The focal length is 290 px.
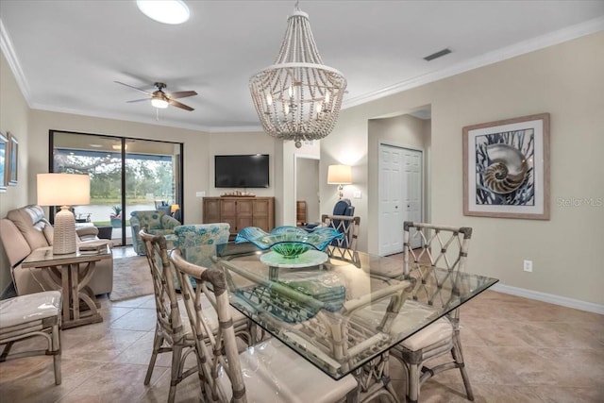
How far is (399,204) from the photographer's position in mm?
5453

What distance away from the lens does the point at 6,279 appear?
10.5 feet

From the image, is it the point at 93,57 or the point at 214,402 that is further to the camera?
the point at 93,57

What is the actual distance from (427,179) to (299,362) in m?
5.62

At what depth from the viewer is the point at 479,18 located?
262 cm

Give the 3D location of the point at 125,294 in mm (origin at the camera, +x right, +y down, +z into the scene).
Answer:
(-1950, 1030, 3232)

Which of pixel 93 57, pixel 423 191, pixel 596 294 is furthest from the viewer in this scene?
pixel 423 191

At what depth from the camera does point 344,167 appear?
4.75m

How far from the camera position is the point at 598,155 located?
2.69 meters

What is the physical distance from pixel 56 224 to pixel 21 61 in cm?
236

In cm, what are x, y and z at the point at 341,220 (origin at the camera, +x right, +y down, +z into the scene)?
(39, 19, 295)

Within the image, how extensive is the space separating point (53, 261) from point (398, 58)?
3909 millimetres

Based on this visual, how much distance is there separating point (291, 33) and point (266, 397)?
1927mm

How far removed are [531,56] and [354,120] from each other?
240 centimetres

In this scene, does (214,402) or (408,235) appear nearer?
(214,402)

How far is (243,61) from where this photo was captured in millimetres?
3480

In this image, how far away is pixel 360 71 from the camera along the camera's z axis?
12.2ft

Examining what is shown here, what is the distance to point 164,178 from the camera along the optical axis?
260 inches

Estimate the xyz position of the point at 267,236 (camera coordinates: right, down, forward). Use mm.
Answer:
(-269, 273, 2293)

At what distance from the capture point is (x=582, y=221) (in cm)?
277

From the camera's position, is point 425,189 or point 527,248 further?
point 425,189

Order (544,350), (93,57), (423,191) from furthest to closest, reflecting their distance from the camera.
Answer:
(423,191) > (93,57) > (544,350)

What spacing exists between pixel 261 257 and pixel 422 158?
482 centimetres
